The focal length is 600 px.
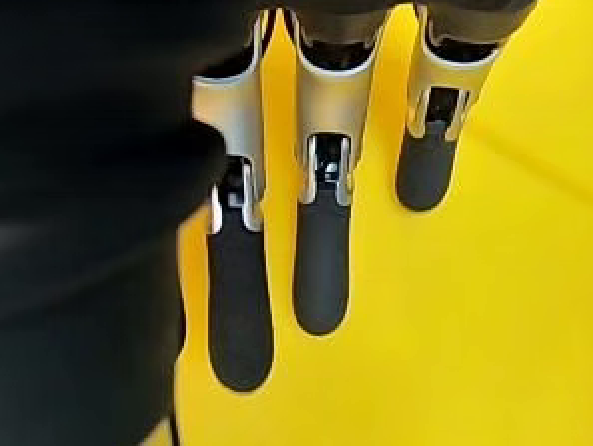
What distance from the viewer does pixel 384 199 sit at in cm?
16.2

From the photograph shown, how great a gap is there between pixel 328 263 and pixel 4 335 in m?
0.096

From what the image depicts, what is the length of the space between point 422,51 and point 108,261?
86mm

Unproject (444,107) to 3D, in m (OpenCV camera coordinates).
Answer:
(0.033, -0.026, 0.135)

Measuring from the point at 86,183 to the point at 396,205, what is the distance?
115 millimetres

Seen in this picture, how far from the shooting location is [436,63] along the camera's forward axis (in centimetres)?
12.4

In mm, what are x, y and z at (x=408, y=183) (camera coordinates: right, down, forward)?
(29, -10, 156)

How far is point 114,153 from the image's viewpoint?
0.060 m

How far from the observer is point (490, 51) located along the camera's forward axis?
0.384 feet

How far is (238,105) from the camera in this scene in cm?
11.7

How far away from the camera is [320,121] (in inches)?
5.12

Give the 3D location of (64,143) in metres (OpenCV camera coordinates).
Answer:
(-0.022, -0.007, 0.056)

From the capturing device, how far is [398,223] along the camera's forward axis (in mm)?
164

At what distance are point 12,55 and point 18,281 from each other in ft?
0.070

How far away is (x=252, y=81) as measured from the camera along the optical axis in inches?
4.61

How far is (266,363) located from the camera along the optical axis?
0.150 metres
